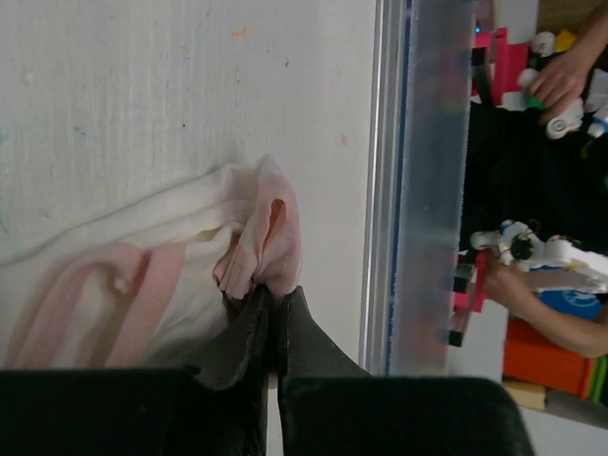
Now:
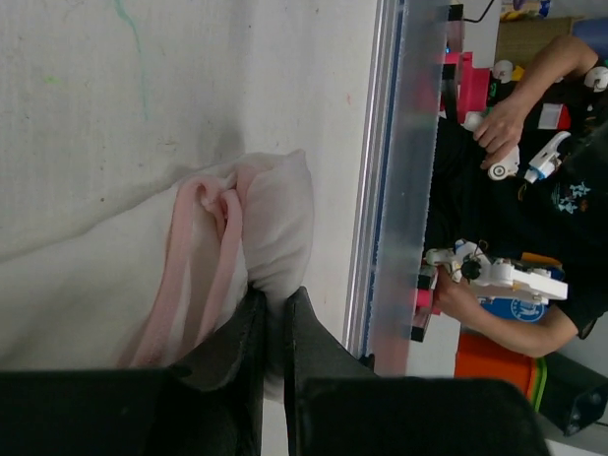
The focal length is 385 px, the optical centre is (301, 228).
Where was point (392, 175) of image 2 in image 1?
[409, 194]
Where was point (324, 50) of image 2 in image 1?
[301, 102]
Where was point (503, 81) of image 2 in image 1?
[543, 54]
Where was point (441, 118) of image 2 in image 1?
[474, 103]
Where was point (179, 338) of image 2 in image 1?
moved
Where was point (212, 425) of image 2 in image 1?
on the gripper
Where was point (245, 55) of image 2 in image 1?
[180, 158]
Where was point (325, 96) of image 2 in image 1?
[307, 150]
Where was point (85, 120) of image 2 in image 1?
out of view
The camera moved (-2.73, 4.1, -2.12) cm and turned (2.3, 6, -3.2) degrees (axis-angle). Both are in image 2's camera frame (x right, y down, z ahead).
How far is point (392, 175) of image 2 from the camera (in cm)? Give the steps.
Match in image 1: (409, 194)
Lens distortion: small
Without the rotation = (409, 194) rotated by (-2.3, -6, 3.2) degrees = (368, 215)
Disparity in y = 215 - 175 = 40 px
Pixels from centre = 215 - 228 = -13 px
Depth = (focal length * move down - pixels from centre * move ahead) / disparity = (385 * 4.1 - (-13) * (-2.12)) / 40 = (1578.5 - 27.56) / 40 = 1550.94 / 40 = 38.8 cm
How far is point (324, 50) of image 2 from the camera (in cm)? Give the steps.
Match in image 1: (301, 102)
Lens distortion: small
Without the rotation = (301, 102) rotated by (-2.3, -6, 3.2) degrees = (267, 117)
Disparity in y = 117 - 50 = 67 px
Pixels from centre = 117 - 228 = -111 px
Depth = (focal length * move down - pixels from centre * move ahead) / disparity = (385 * 4.1 - (-111) * (-2.12)) / 67 = (1578.5 - 235.32) / 67 = 1343.18 / 67 = 20.0 cm
